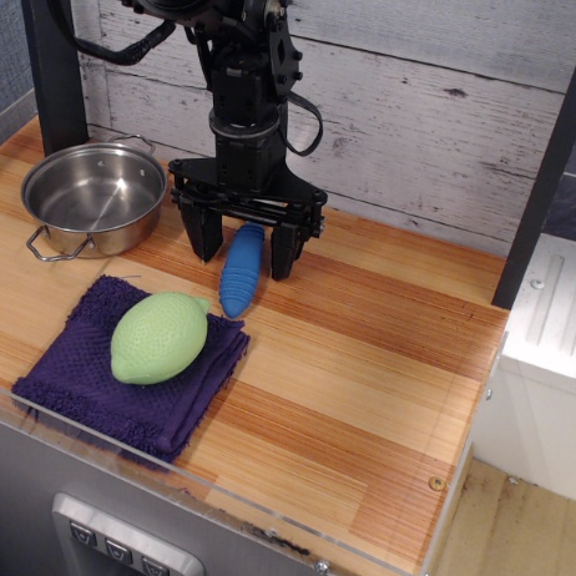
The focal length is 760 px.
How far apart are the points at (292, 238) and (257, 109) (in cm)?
8.6
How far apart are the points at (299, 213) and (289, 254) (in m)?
0.03
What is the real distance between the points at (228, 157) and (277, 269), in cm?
8.4
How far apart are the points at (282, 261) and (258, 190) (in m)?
0.05
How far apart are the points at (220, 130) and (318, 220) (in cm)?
8.5
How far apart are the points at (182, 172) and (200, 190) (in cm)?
1.7
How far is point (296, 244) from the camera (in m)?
0.47
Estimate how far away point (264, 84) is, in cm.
41.0
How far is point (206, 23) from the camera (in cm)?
34.7
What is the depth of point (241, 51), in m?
0.42
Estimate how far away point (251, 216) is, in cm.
47.7
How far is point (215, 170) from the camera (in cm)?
47.5
